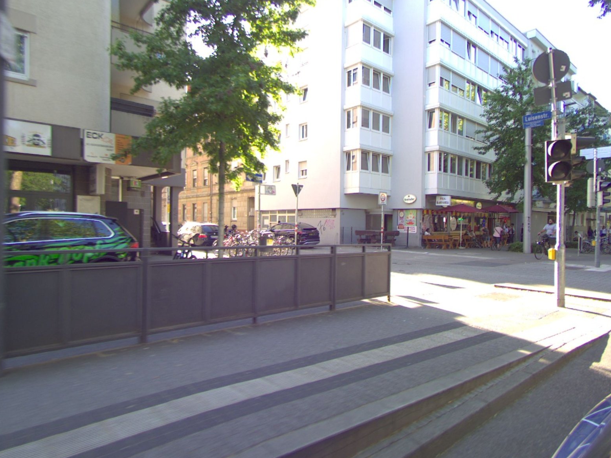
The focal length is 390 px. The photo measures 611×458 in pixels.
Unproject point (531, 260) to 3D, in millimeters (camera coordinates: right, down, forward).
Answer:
(9626, 1288, 17372)

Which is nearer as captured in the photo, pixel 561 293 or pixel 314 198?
pixel 561 293

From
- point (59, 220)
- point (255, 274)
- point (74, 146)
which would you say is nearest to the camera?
point (255, 274)

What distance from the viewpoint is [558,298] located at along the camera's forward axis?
25.4ft

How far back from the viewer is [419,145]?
2587cm

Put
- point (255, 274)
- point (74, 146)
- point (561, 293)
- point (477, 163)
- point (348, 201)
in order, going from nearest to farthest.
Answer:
point (255, 274) < point (561, 293) < point (74, 146) < point (348, 201) < point (477, 163)

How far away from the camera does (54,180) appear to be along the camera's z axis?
1271 centimetres

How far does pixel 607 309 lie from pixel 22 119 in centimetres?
1280

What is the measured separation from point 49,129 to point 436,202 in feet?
77.9

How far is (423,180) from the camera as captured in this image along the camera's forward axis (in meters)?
25.8

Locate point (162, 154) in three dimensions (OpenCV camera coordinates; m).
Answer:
(-3.51, -1.76, 9.33)

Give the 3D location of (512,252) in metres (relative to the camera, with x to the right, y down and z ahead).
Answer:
(11.10, 1.22, 21.72)

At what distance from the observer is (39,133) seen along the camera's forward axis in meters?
8.98

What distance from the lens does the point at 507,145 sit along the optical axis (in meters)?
23.4

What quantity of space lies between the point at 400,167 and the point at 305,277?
2290cm

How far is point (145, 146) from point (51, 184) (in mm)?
5099

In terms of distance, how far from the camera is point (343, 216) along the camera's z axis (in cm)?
2628

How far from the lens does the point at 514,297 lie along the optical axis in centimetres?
823

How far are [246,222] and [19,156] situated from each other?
24.4 m

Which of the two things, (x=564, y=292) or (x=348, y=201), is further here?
(x=348, y=201)

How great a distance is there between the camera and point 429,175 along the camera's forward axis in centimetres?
2591

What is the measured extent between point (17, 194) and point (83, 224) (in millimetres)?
4701

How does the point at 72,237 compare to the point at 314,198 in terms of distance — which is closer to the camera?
the point at 72,237
